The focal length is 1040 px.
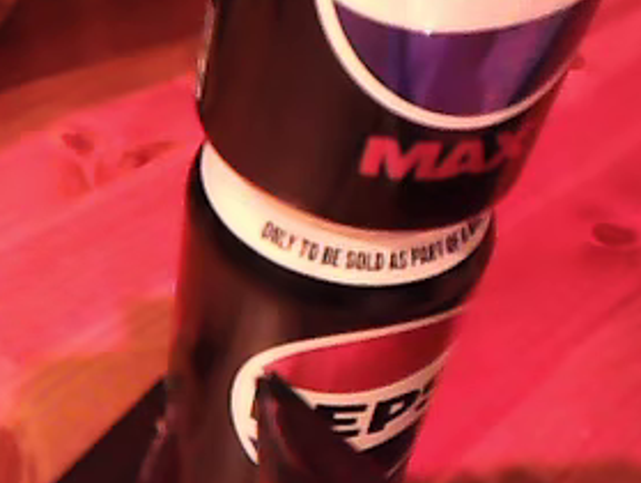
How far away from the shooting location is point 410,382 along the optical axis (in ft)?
0.715

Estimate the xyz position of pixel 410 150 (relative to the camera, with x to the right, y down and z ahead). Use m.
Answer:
(0.014, -0.014, 0.165)

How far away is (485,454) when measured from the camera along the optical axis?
0.303 m

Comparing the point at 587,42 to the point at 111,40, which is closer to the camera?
the point at 111,40

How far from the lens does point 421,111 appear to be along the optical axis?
6.27 inches

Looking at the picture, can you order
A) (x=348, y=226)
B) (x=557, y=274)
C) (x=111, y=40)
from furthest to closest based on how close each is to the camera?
(x=111, y=40) → (x=557, y=274) → (x=348, y=226)

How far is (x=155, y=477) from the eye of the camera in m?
0.105

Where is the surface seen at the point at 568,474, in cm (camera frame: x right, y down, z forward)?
(6.7, 6.4, 30.4)

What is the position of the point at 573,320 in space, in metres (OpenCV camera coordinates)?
(0.079, 0.025, 0.344)

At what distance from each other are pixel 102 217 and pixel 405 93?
7.96 inches

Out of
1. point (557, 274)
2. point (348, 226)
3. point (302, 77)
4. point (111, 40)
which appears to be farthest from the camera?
point (111, 40)

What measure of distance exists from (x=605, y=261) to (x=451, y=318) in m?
0.171

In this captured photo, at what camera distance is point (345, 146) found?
0.543ft

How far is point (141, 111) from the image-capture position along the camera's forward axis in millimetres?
380

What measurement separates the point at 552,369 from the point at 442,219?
16.2 cm

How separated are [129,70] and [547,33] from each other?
267 millimetres

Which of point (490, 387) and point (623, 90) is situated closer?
point (490, 387)

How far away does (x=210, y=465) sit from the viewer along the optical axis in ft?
0.813

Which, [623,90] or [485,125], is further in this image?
[623,90]

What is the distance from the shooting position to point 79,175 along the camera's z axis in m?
0.351

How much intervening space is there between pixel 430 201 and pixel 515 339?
16.9cm

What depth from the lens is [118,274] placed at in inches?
12.73
